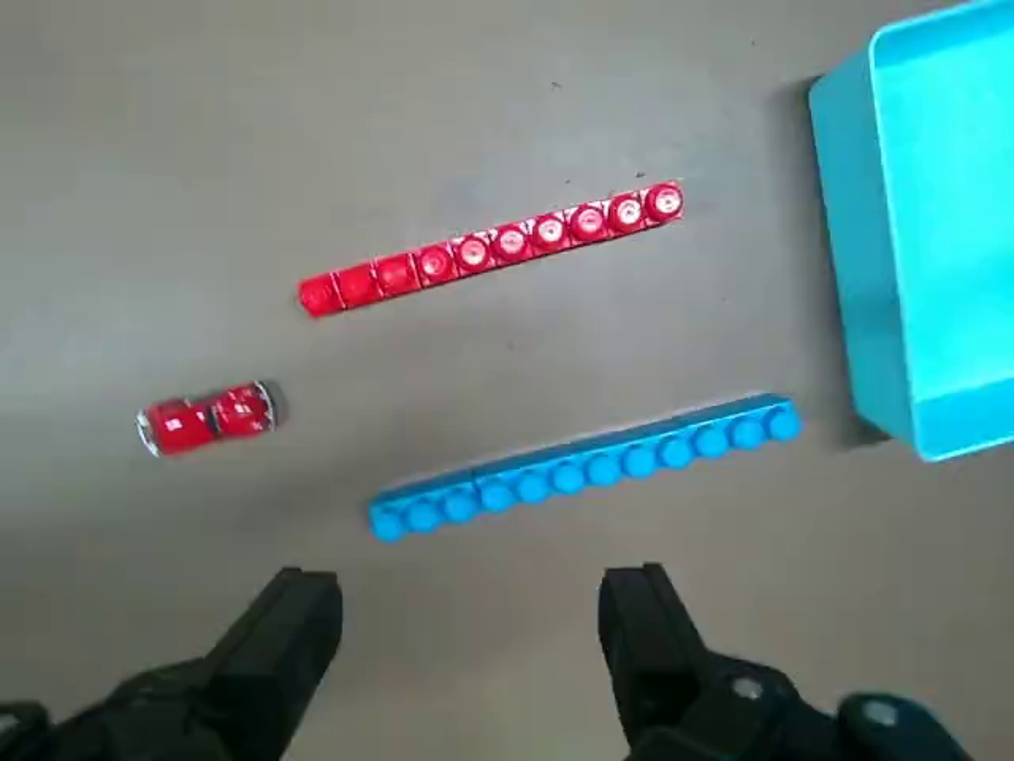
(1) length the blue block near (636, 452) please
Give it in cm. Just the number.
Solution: 37.1
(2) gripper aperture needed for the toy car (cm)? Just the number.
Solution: 3.8
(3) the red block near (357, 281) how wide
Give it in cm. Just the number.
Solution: 3.0
